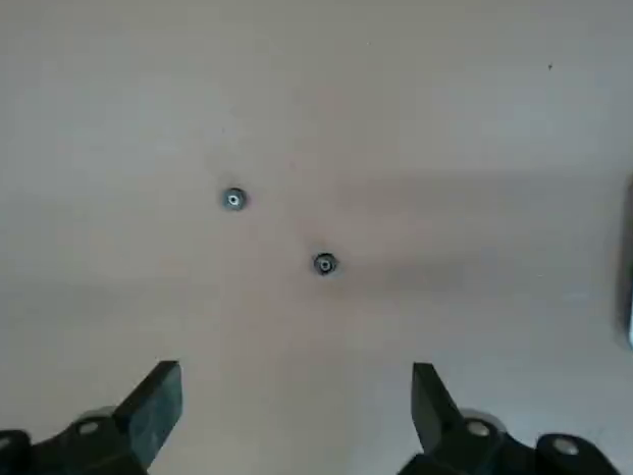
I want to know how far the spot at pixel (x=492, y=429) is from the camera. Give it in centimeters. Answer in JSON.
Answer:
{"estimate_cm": 9.4}
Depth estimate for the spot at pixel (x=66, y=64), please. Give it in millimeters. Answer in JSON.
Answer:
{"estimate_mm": 344}
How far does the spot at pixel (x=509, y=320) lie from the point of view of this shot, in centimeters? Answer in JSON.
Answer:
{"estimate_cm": 40.1}
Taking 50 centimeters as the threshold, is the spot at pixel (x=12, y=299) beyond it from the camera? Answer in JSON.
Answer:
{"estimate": false}
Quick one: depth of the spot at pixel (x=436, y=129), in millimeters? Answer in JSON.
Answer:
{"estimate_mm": 361}
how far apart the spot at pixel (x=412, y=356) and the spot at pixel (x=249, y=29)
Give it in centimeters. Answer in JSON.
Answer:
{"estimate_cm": 34.8}
